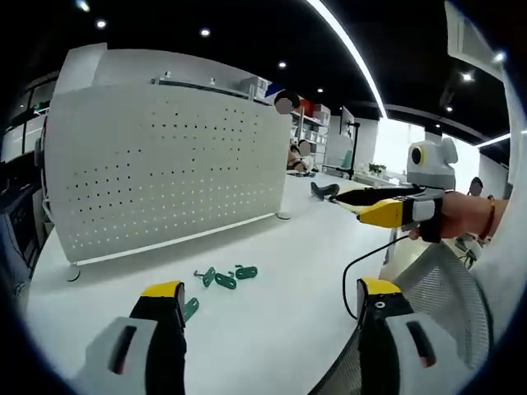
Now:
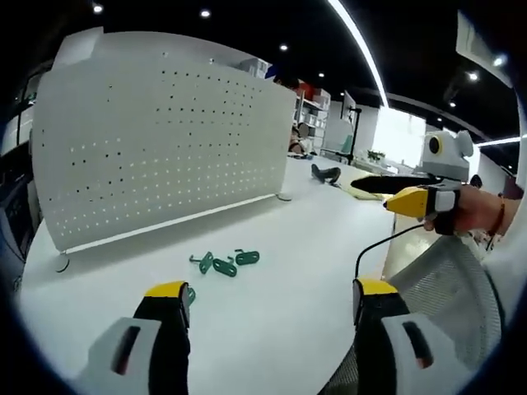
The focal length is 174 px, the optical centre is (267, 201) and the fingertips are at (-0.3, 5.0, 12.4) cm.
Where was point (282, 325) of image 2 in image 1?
[277, 333]
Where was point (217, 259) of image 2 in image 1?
[219, 274]
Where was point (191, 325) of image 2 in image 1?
[187, 325]
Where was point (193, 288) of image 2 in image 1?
[196, 298]
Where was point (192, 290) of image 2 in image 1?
[196, 300]
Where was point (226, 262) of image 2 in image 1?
[227, 277]
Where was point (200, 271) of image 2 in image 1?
[203, 285]
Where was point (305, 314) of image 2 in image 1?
[299, 323]
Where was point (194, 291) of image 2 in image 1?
[198, 301]
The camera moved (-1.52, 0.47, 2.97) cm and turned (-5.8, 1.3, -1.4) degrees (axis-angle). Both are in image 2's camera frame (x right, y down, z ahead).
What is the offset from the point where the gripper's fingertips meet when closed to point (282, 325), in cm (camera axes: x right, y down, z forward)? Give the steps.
Match in image 1: (277, 333)
Lens distortion: too large to triangulate
Estimated depth ≈ 19.2 cm
Right of the camera ≈ 1.9 cm
Down from the camera ≈ 16.8 cm
Offset = (right, down, depth) - fingertips = (1.9, 16.8, 19.2) - (-0.3, 5.0, 12.4) = (2.2, 11.8, 6.8) cm
Between the fingers? no
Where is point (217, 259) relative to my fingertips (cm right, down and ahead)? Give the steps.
Match in image 1: (219, 274)
Lens distortion: small
Corrected for the turn = (219, 274) rotated by (5.8, -1.3, 1.4) degrees = (215, 253)
Parallax in y = 253 - 259 = -6 px, too small to triangulate
Estimated depth ≈ 26.7 cm
Right of the camera ≈ -8.2 cm
Down from the camera ≈ 9.6 cm
Offset = (right, down, depth) - fingertips = (-8.2, 9.6, 26.7) - (-0.3, 5.0, 12.4) = (-7.9, 4.6, 14.3) cm
Between the fingers? no
